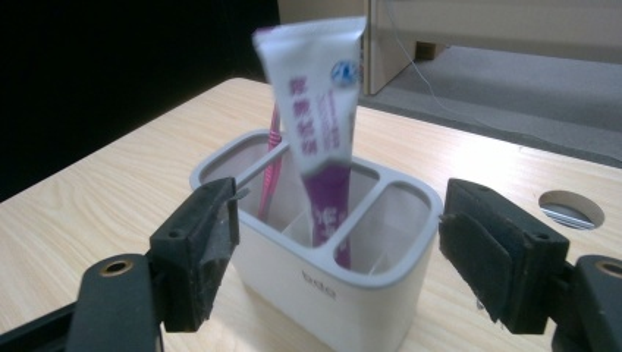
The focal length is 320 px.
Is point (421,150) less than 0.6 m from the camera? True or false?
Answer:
true
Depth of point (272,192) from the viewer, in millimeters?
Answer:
243 mm
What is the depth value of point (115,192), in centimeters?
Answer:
38.3 cm
